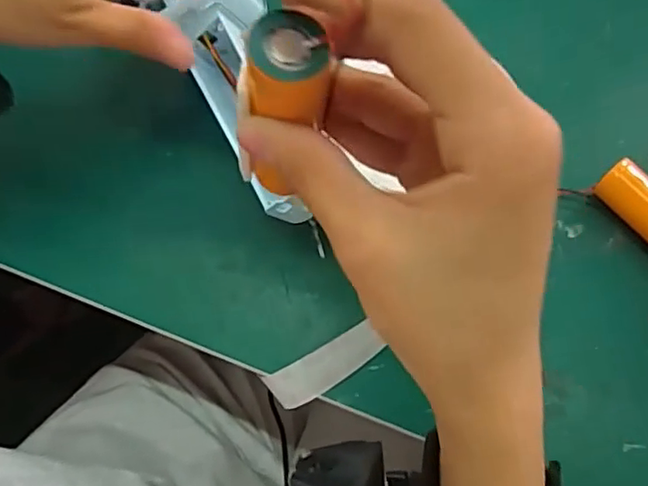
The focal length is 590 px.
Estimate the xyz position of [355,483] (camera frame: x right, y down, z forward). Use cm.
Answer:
(1.0, 7.6, 18.1)

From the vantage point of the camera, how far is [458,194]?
140 millimetres

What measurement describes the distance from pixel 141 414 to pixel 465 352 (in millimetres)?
331

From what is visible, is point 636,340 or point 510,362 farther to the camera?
point 636,340

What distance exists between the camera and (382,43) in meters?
0.135

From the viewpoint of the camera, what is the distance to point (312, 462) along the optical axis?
19.5cm

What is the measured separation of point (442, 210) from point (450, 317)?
0.027 metres

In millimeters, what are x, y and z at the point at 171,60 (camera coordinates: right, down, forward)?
(-62, -75, 262)

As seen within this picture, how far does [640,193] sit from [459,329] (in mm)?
168

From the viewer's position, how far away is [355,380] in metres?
0.271

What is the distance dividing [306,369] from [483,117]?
6.65 inches

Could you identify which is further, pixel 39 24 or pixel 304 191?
pixel 39 24

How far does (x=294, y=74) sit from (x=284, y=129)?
0.058 ft

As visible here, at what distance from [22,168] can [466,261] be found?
0.925 feet

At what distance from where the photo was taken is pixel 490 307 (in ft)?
0.468

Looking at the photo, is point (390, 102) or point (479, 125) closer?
point (479, 125)

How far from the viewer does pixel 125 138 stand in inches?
13.49

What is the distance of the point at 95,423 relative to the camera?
41.8 cm

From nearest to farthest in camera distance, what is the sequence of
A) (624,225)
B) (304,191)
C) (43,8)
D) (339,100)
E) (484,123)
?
(484,123) < (304,191) < (339,100) < (43,8) < (624,225)

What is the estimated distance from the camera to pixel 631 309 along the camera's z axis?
26.4 centimetres

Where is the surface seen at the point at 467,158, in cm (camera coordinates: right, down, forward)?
(3.4, -1.9, 13.6)

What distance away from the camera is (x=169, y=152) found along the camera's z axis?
33.3 cm

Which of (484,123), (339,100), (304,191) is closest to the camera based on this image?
(484,123)
